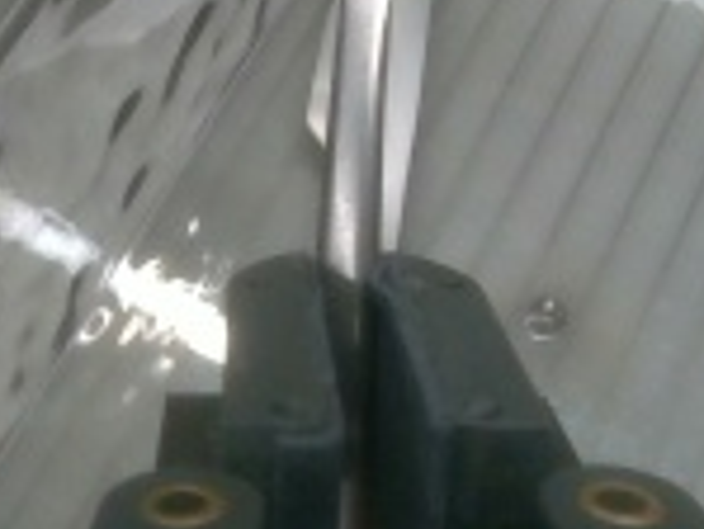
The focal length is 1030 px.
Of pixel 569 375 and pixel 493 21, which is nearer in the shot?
pixel 569 375

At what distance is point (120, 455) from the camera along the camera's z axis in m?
0.179

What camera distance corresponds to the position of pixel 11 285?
0.505 feet

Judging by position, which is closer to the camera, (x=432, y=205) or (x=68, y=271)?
(x=68, y=271)

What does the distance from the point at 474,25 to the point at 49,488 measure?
123 mm

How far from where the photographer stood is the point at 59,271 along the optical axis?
168 millimetres

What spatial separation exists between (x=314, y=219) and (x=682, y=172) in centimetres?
7.1

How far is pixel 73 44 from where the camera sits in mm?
141

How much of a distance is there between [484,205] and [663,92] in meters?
0.044

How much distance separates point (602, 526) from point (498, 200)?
13.4cm

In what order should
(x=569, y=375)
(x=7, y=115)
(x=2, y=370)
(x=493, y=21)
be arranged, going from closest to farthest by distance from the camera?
(x=7, y=115) < (x=2, y=370) < (x=569, y=375) < (x=493, y=21)

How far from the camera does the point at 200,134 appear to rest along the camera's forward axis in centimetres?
19.9

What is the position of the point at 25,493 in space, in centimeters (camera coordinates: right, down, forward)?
(-5.8, 4.0, 17.6)

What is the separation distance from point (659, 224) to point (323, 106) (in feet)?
0.222

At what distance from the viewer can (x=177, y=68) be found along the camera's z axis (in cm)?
17.6

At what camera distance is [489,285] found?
193 millimetres

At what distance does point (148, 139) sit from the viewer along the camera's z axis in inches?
6.97

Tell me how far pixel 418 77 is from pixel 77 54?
0.080 m

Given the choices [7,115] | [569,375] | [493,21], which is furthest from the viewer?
[493,21]

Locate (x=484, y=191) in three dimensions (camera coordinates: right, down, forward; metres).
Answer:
(0.025, -0.014, 0.200)

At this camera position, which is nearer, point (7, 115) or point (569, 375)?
point (7, 115)

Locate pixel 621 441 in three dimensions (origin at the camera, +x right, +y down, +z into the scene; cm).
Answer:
(4.6, 3.1, 18.4)

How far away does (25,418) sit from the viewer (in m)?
0.179
